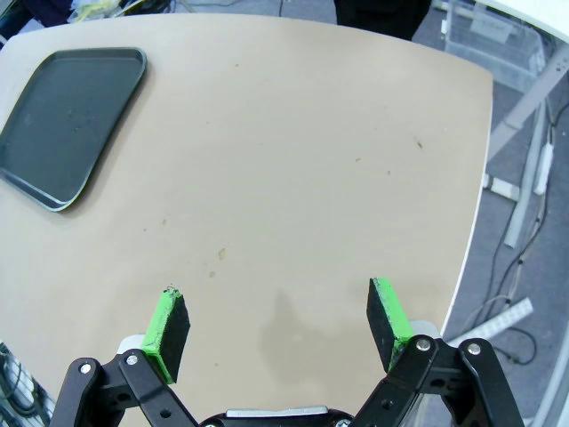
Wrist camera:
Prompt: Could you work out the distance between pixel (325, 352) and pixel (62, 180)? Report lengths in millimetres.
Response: 419 mm

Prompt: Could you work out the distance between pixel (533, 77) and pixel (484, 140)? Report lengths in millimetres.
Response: 1471 mm

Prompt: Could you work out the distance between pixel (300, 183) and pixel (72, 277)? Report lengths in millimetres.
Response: 314 mm

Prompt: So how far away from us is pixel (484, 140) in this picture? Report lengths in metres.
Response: 0.298 m

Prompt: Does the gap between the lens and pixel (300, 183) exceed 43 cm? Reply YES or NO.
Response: NO

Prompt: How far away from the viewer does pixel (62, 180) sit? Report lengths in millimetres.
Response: 390 mm

